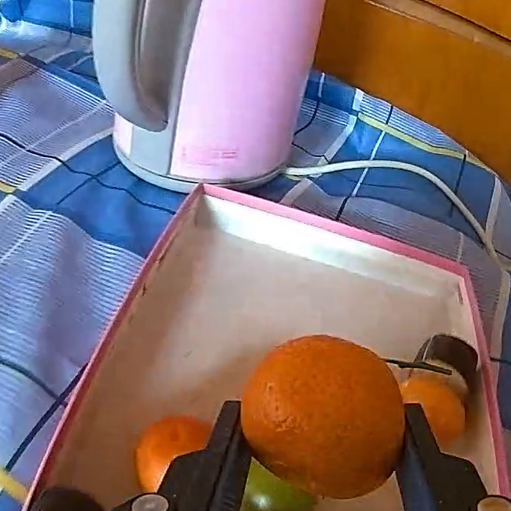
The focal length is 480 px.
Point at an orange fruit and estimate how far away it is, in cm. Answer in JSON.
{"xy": [322, 405], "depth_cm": 9.3}
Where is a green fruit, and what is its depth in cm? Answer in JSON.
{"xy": [274, 501], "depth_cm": 16.5}
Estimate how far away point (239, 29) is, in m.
0.258
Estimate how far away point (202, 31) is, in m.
0.249
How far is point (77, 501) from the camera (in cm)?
13.4
